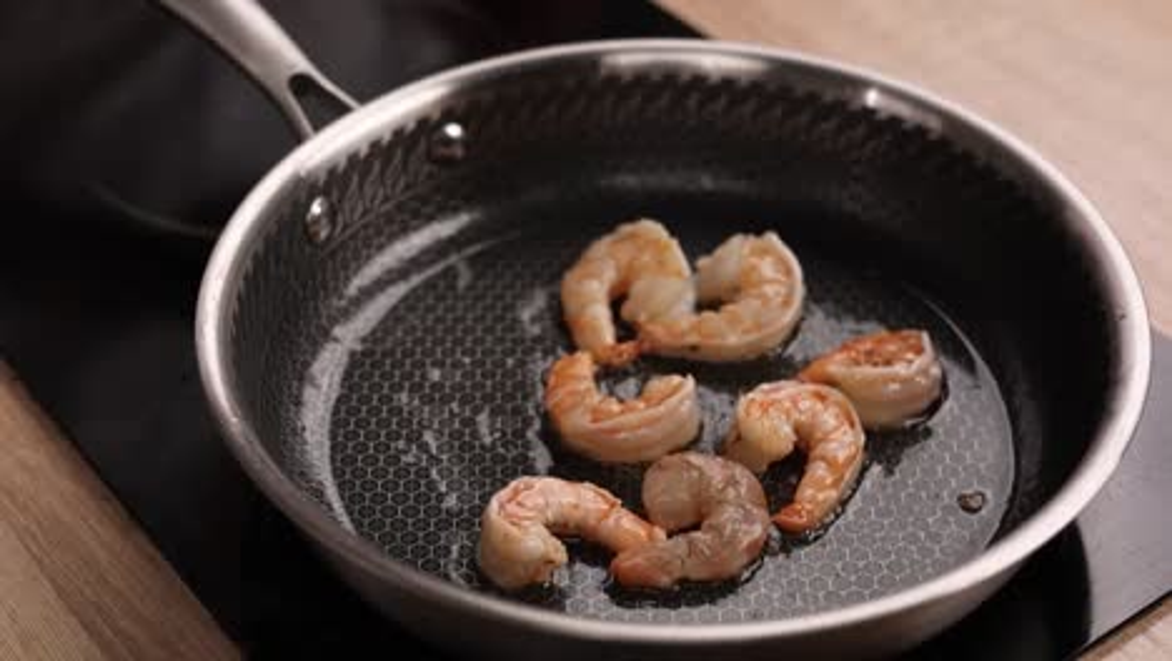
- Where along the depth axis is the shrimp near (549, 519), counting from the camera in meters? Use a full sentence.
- Measured from the camera, the shrimp near (549, 519) is 0.745 m away.
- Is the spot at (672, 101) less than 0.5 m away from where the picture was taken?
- Nope.
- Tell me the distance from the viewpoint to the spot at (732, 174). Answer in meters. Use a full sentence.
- The spot at (732, 174) has a depth from the camera of 0.908 m.
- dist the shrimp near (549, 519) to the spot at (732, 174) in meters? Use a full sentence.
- The Euclidean distance from the shrimp near (549, 519) to the spot at (732, 174) measures 0.207 m.
